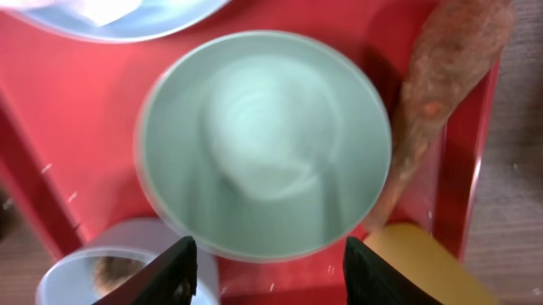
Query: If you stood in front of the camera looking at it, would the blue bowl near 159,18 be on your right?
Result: yes
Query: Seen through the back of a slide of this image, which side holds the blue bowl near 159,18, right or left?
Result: right
